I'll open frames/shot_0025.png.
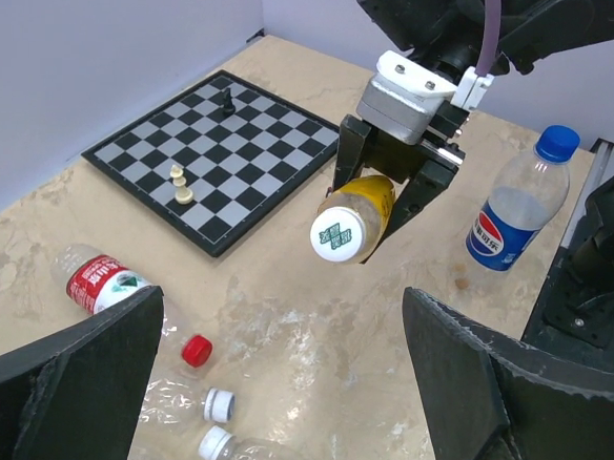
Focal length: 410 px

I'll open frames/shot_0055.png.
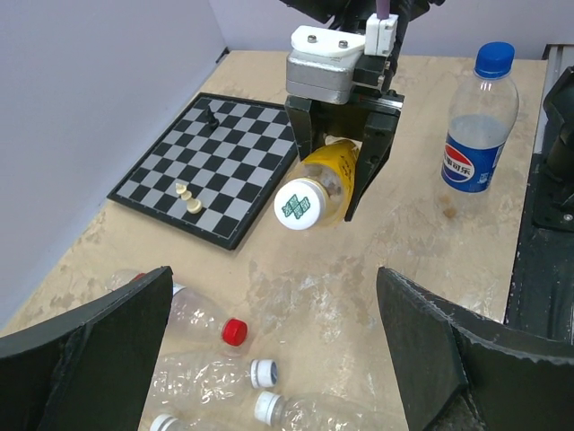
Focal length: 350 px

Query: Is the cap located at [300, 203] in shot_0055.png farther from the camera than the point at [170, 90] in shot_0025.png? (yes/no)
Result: No.
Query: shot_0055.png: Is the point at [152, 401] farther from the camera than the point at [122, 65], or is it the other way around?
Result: The point at [122, 65].
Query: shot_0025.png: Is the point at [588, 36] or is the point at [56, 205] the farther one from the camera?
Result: The point at [56, 205].
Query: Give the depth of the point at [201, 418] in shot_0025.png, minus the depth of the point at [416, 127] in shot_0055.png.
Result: -7.7 in.
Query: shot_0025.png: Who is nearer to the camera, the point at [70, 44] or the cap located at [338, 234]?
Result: The cap located at [338, 234].
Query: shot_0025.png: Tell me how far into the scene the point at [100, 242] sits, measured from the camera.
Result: Around 22.5 in.
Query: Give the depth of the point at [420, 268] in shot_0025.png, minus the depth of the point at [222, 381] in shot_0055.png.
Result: 5.8 in.
